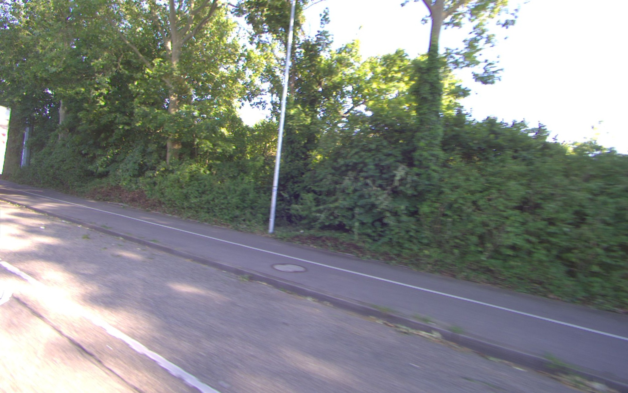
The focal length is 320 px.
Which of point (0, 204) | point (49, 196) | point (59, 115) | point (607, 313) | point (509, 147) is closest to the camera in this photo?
point (607, 313)

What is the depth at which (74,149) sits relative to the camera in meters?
19.2

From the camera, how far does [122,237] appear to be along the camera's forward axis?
8540 mm

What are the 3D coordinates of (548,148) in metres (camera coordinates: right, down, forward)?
(6.70, -1.57, 9.29)

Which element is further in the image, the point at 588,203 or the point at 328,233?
the point at 328,233

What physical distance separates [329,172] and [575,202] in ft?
20.1

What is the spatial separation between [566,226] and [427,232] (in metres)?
2.78

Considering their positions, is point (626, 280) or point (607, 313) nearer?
point (607, 313)

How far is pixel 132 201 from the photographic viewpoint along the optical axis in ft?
49.2

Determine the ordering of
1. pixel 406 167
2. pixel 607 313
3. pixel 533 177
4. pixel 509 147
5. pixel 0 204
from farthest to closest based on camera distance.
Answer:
pixel 0 204
pixel 406 167
pixel 509 147
pixel 533 177
pixel 607 313

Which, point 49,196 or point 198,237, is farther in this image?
point 49,196

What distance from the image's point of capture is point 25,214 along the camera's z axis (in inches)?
417

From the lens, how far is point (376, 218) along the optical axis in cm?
896

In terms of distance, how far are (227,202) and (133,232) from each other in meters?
3.61

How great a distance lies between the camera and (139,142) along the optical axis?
15949mm

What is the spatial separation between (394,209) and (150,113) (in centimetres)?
1310

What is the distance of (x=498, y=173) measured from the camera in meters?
8.66

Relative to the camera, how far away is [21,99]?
70.3 feet

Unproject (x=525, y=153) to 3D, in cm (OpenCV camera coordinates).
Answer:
(575, -136, 885)

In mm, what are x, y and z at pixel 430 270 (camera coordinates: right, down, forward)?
(2805, 1526, 7835)

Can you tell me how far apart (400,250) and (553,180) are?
147 inches

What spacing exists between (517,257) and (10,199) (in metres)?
18.4

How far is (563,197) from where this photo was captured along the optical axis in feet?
22.5
